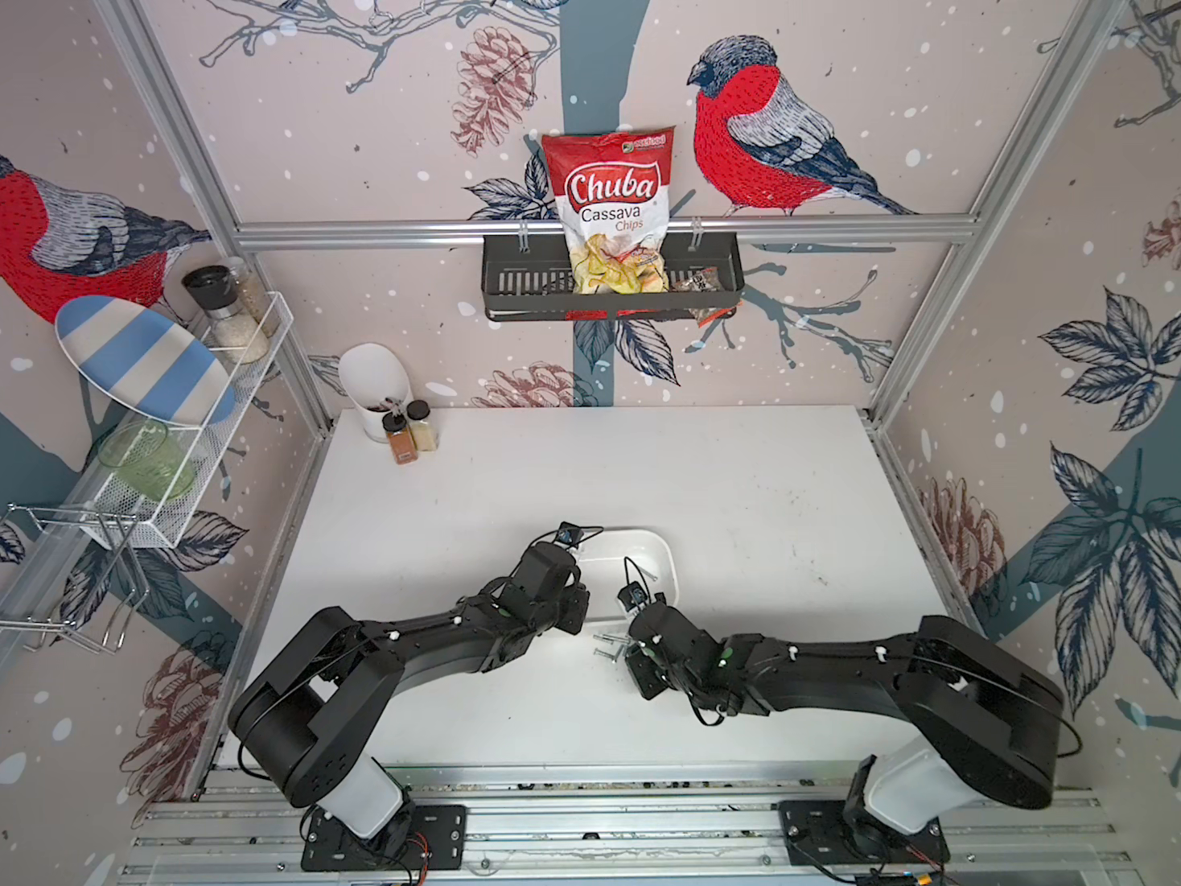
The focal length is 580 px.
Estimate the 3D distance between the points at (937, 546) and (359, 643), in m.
1.04
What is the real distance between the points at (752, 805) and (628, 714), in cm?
19.8
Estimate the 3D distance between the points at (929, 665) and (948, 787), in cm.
12.4
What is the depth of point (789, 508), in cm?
109.2
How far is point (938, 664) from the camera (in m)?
0.47
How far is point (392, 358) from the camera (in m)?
1.13
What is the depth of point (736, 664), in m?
0.64
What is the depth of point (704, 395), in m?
1.25
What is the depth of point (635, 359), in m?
1.20
